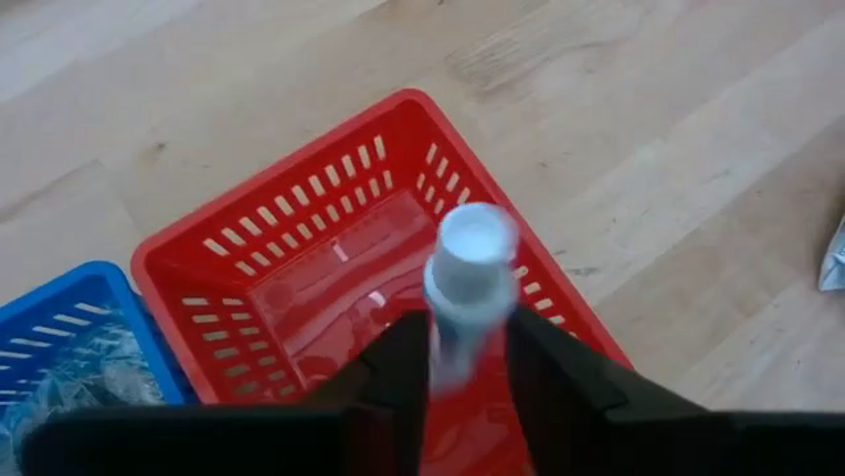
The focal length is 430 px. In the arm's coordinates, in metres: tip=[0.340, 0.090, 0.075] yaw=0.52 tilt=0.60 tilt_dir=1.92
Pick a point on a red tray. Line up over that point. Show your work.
Red tray: at (264, 270)
Going straight down, the gripper lands at: (429, 331)
Gap right in the picture ≈ -0.072 m
Gap up in the picture ≈ 0.025 m
Picture right, in the arm's axes = (cos(yaw), sin(yaw)) = (cos(0.52), sin(0.52)) = (0.868, 0.497)
Picture up, in the arm's axes = (-sin(yaw), cos(yaw)) = (-0.497, 0.868)
Move = gap right × picture right + gap up × picture up = -0.072 × (0.868, 0.497) + 0.025 × (-0.497, 0.868) = (-0.075, -0.014) m
New position = tip + move = (0.340, 0.090) + (-0.075, -0.014) = (0.265, 0.076) m
Distance to move = √((-0.075)² + (-0.014)²) = 0.076 m
Lined up before the move (within 0.02 m)? 0.076 ≥ 0.02, so no
